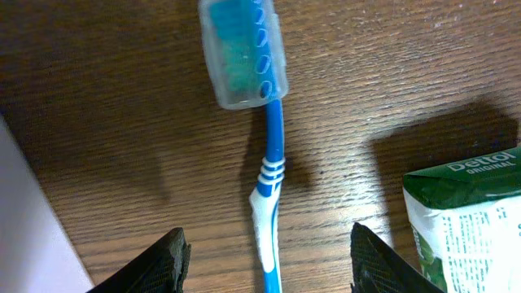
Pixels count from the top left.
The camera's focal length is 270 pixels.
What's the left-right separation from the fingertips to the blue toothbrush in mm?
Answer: left 5 mm
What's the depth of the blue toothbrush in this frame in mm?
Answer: 78 mm
